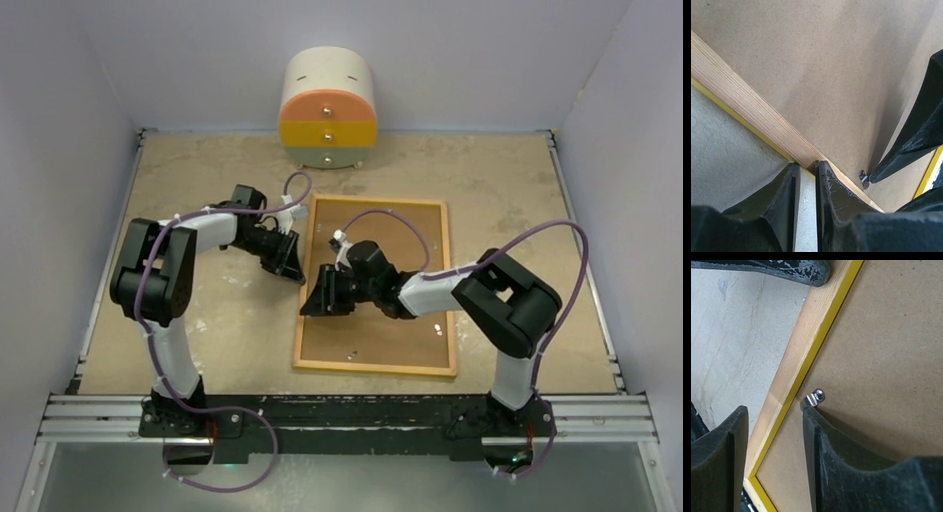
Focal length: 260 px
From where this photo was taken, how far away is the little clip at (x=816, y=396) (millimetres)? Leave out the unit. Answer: 149
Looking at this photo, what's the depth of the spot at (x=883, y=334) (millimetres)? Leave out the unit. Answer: 114
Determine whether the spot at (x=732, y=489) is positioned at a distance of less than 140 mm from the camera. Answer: yes
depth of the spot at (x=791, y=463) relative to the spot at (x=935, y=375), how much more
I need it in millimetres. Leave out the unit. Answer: 78
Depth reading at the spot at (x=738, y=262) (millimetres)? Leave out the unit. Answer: 106
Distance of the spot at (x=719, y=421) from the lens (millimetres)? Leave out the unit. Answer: 277
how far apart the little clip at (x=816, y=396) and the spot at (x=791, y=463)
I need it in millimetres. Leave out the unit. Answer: 61
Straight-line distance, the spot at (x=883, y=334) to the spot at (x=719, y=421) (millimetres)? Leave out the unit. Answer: 220
